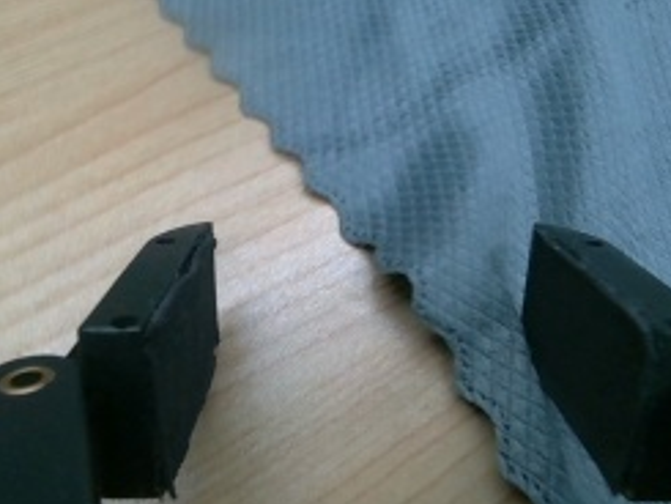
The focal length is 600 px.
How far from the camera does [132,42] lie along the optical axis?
0.145 metres

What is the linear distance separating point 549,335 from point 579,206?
3.2 centimetres

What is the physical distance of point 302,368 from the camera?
0.106 m

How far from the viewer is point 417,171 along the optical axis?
126mm

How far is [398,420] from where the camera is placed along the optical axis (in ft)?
0.335

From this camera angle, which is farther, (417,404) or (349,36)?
(349,36)

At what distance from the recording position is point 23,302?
110 millimetres

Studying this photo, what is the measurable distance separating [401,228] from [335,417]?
4.0 centimetres

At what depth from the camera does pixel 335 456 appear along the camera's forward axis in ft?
0.325

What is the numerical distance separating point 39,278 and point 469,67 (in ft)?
0.348

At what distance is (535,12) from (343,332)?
0.098 m

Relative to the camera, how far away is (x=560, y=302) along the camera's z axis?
3.38 inches

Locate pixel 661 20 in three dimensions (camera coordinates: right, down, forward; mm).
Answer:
(83, -59, 152)

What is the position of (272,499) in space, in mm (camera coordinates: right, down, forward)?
(-10, 40, 95)

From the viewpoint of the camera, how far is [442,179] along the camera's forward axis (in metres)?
0.125

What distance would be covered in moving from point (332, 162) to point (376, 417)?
5.5 cm

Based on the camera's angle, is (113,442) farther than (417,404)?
No

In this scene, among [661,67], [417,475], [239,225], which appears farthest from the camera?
[661,67]

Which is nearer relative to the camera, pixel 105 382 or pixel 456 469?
pixel 105 382

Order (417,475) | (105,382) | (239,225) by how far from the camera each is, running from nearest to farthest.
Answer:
(105,382), (417,475), (239,225)

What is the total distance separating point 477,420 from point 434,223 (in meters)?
0.039

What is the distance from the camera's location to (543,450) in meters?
0.092

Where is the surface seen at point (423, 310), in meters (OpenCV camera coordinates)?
(0.016, 0.011, 0.111)
